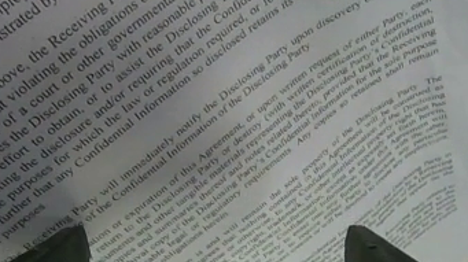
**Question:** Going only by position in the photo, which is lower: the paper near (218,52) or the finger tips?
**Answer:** The finger tips

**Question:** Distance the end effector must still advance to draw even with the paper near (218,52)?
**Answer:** About 3.9 centimetres

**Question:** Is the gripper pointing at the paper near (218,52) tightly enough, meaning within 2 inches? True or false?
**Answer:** True

